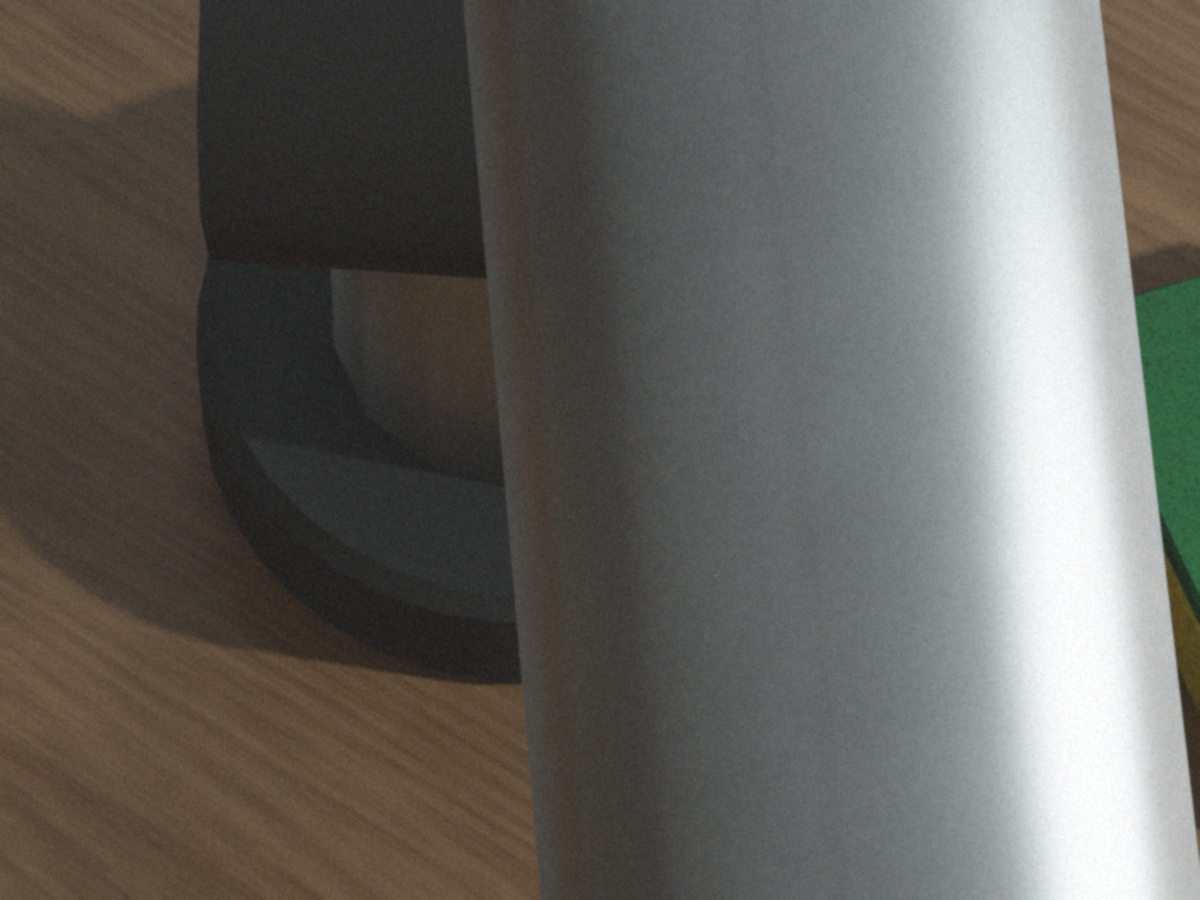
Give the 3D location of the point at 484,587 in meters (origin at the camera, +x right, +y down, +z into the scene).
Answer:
(-0.023, 0.027, 0.799)

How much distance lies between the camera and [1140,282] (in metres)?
0.881

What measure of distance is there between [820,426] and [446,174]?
24.6cm

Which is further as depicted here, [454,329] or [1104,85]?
[454,329]

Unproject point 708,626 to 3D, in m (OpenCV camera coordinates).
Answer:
(0.012, 0.020, 0.458)

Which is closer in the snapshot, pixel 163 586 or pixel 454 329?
pixel 454 329

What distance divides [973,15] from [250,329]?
373 mm

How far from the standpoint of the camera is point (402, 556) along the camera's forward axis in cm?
80.2

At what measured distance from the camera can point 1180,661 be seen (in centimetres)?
83.0

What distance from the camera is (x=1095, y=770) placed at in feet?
1.506

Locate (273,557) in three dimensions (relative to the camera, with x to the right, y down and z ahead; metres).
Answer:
(-0.067, 0.022, 0.826)

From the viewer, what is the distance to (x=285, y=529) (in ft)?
2.652

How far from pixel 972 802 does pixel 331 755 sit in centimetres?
38.1

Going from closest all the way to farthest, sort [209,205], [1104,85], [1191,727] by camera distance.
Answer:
[1104,85] < [209,205] < [1191,727]

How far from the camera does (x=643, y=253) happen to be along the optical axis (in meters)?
0.467

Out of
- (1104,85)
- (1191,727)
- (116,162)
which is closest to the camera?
(1104,85)

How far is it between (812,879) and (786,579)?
34mm

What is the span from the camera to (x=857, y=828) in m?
0.449

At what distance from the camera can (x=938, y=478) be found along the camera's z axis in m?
0.458

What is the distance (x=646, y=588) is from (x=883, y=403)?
0.035 metres

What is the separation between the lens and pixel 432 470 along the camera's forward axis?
81.2cm
